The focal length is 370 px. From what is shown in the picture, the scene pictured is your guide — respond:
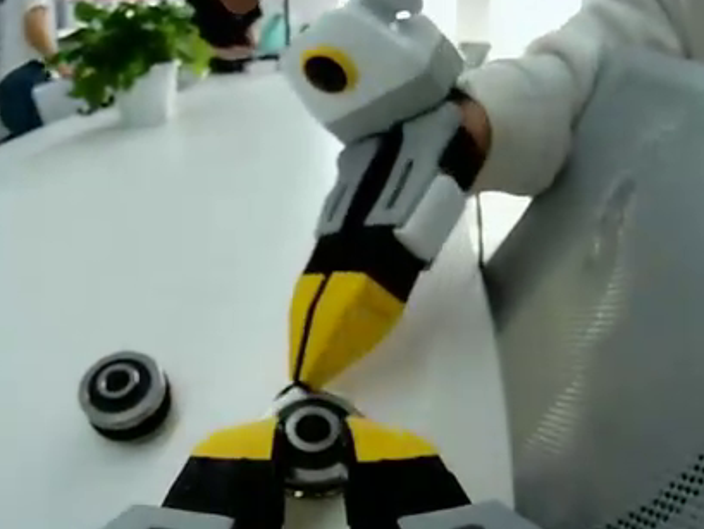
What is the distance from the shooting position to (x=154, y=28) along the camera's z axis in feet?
1.663

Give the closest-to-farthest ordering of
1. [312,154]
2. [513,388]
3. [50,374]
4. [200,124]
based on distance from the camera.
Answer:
[50,374] < [513,388] < [312,154] < [200,124]

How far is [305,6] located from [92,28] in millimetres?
4695

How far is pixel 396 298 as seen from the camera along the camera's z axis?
14.1 cm

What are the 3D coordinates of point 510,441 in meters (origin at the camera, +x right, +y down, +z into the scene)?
(0.073, 0.079, 0.140)

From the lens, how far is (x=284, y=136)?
0.526 m

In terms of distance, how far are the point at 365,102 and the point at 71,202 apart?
0.357 metres

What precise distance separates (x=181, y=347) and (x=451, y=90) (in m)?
0.192

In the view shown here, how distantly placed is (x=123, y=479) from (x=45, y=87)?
1340 millimetres

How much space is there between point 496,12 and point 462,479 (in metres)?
5.316

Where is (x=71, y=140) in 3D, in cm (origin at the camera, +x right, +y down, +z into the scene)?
(-59.2, -26.5, 57.8)

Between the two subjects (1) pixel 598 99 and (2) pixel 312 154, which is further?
(2) pixel 312 154

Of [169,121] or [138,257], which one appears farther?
[169,121]

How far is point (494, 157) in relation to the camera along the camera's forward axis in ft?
0.625

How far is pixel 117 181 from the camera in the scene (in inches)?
14.30

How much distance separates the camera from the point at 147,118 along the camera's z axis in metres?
0.635

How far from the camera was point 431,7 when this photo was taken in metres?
3.896

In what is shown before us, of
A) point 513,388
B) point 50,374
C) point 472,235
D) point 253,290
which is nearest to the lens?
point 50,374

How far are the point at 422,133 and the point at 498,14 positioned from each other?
17.067 feet

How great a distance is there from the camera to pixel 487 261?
0.849ft

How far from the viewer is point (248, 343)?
0.590 feet

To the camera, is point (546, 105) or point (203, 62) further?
point (203, 62)

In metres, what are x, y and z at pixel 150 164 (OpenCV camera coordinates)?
(-0.262, -0.131, 0.414)
